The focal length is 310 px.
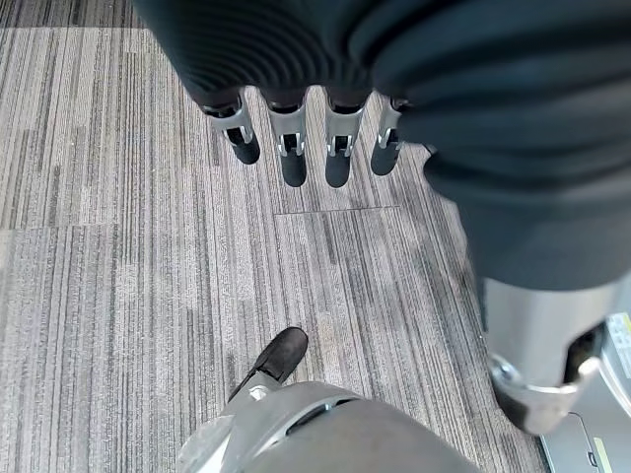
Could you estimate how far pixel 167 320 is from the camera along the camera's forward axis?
0.530 meters

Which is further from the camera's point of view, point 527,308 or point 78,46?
point 78,46

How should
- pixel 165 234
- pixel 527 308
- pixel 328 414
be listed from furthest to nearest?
pixel 165 234 → pixel 328 414 → pixel 527 308

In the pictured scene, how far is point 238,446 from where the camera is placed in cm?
19.4

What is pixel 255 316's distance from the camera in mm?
561

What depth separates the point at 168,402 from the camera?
494mm

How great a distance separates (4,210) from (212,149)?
37.1 centimetres

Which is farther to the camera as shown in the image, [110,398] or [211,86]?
[110,398]

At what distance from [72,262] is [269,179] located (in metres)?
0.382

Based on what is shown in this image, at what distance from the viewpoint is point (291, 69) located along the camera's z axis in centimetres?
7.1

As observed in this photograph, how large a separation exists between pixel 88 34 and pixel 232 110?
33.85 inches

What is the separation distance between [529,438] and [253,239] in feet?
2.100

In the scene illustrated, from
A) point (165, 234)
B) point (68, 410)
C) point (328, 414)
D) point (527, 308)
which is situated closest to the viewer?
point (527, 308)

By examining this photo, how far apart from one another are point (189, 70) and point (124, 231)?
586 millimetres

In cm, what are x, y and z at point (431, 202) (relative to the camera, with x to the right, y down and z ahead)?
(24.9, -11.7, 71.7)

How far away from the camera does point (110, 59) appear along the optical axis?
673mm

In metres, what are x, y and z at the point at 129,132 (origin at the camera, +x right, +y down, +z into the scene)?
(-0.394, -0.244, 0.628)

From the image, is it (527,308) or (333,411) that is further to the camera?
(333,411)

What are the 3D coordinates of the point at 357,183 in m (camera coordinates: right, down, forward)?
(0.076, -0.157, 0.697)

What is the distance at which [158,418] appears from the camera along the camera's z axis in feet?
1.591

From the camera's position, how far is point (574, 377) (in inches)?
2.98

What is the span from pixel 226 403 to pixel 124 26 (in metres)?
0.849

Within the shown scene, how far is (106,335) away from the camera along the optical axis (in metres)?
0.504
